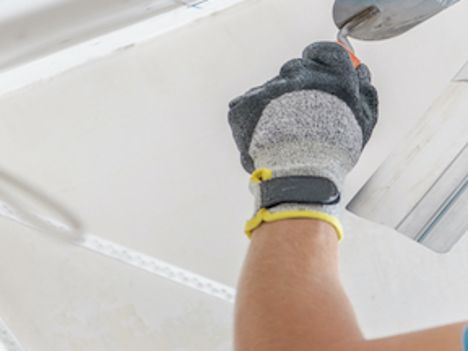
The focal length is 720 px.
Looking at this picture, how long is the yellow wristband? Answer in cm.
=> Somewhere around 8.1 centimetres.
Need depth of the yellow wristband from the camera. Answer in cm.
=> Roughly 60.8 centimetres.
